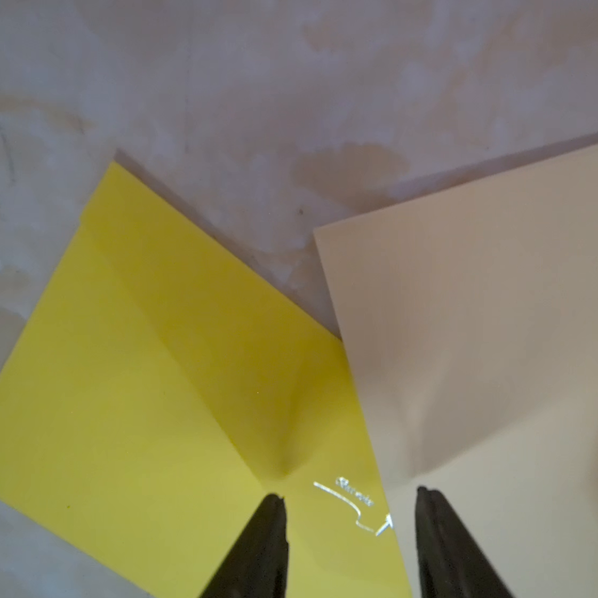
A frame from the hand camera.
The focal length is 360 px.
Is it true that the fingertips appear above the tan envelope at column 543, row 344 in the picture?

No.

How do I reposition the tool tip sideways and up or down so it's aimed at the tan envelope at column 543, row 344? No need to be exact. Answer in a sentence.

To face the tan envelope at column 543, row 344 head-on, the hand should translate 55 millimeters right and 33 millimeters up.

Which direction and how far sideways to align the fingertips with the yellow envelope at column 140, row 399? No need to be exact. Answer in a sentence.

The left/right gap between the gripper fingers and the yellow envelope at column 140, row 399 measures 66 millimeters left.

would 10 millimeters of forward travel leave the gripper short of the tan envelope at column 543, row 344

Yes

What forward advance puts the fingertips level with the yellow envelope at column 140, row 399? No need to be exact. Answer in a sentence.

To be level with the yellow envelope at column 140, row 399, the gripper must still advance 25 millimeters.

